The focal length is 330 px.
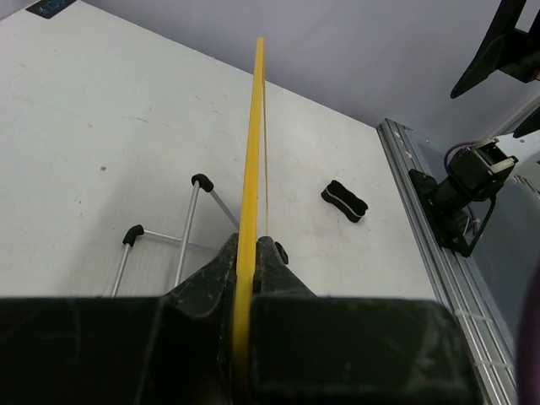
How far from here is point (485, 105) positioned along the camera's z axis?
80.9cm

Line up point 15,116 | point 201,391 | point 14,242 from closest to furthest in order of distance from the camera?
point 201,391 → point 14,242 → point 15,116

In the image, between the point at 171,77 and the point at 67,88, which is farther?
the point at 171,77

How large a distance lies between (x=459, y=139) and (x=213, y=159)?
2.408 ft

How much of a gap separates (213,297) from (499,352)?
1.810ft

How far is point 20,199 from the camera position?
319 mm

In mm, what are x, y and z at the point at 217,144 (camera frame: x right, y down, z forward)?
(-70, -92, 499)

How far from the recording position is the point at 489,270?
0.59 metres

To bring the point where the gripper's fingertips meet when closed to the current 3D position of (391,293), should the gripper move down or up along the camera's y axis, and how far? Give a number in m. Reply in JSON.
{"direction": "down", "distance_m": 0.102}

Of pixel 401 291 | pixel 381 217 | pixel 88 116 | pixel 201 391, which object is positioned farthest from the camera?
pixel 381 217

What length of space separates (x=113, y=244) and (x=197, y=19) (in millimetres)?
534

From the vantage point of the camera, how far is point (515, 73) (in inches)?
15.30

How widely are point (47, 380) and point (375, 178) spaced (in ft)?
2.14

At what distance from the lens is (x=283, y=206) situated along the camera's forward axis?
1.545 ft

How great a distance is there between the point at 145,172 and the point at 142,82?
0.656 feet

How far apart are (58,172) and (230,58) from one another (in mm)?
485

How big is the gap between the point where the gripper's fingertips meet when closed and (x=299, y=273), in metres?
0.27

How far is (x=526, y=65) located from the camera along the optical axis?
374 mm

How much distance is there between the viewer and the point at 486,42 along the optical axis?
14.46 inches

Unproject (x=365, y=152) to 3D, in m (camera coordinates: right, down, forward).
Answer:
(0.212, -0.111, 0.686)

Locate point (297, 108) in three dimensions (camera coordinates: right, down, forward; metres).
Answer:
(0.070, -0.201, 0.684)

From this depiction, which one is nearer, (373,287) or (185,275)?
(185,275)

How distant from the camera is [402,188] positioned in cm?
65.3

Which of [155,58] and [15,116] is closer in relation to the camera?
[15,116]

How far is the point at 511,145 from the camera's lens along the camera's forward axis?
0.54 m

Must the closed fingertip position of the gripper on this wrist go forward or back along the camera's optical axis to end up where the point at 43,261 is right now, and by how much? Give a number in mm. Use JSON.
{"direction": "forward", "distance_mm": 141}

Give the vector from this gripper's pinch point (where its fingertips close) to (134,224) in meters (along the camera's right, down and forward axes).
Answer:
(-0.132, 0.004, 0.203)
